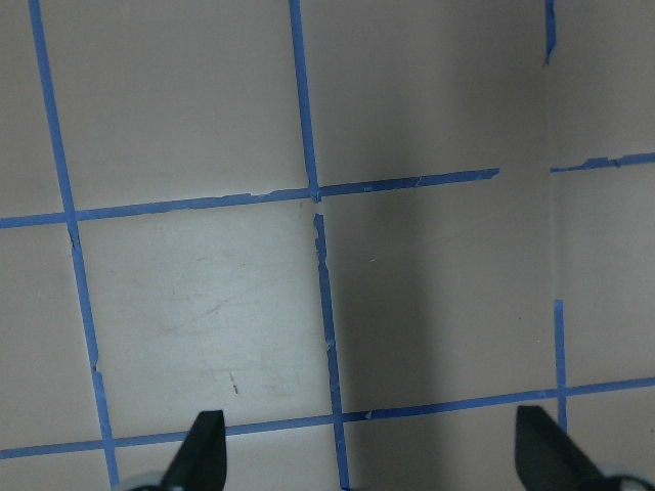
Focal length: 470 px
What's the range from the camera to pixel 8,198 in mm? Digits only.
460
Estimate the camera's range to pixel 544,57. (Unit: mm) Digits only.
462
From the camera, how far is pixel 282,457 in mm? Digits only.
506
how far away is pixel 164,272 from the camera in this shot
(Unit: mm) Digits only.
476
